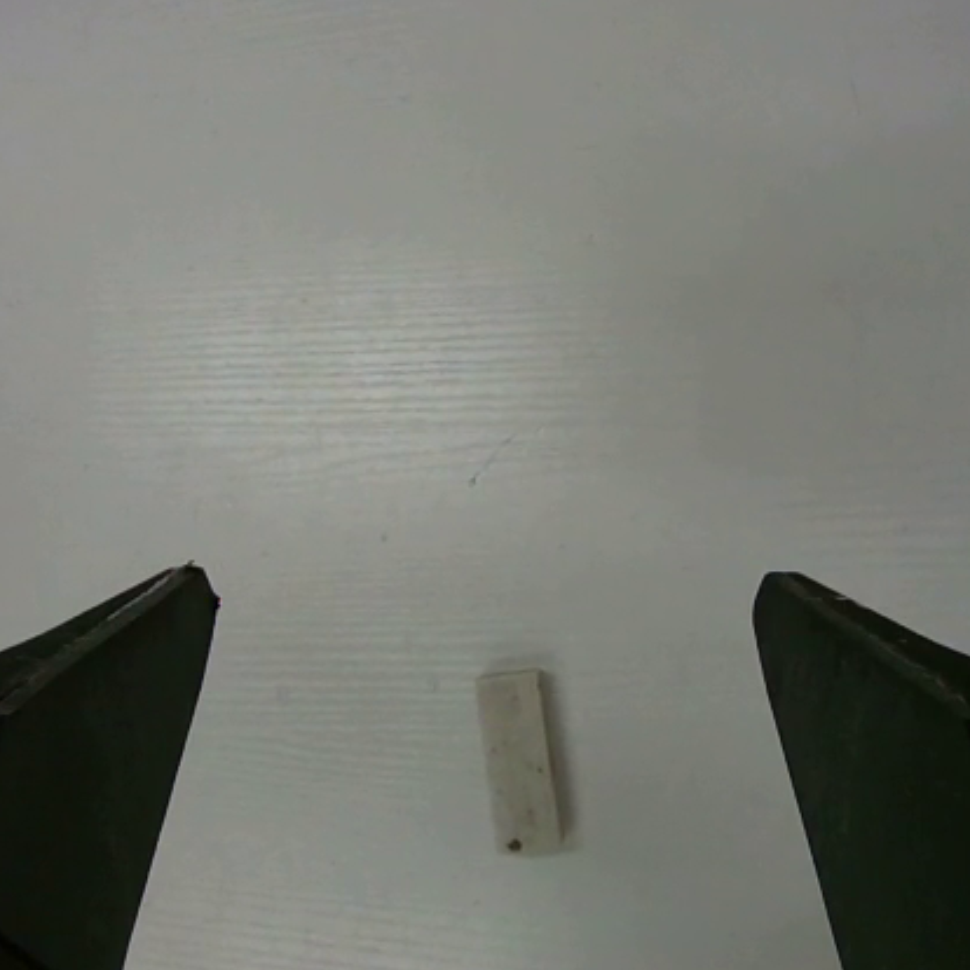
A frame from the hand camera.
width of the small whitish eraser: 2.0 centimetres
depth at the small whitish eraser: 28.7 centimetres
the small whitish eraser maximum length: 5.4 centimetres
